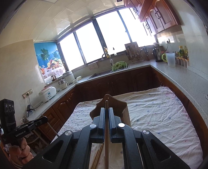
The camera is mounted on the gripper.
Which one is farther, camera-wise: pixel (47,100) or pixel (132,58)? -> Pixel (132,58).
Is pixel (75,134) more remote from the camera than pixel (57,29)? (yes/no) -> No.
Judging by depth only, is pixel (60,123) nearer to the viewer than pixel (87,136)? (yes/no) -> No.
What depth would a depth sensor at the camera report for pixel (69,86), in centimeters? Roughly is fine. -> 152 cm.
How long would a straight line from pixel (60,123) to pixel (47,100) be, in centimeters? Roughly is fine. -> 47 cm.
